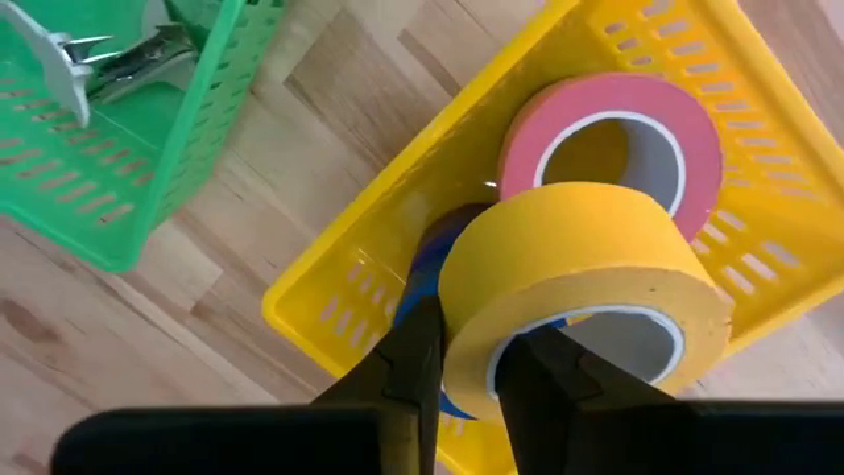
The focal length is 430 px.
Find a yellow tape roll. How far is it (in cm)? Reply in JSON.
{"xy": [579, 285], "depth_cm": 7.8}
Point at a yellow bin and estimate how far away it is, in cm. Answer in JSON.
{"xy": [330, 297], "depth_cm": 15.9}
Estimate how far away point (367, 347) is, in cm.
15.8
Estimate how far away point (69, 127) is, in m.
0.167
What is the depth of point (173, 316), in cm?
21.6
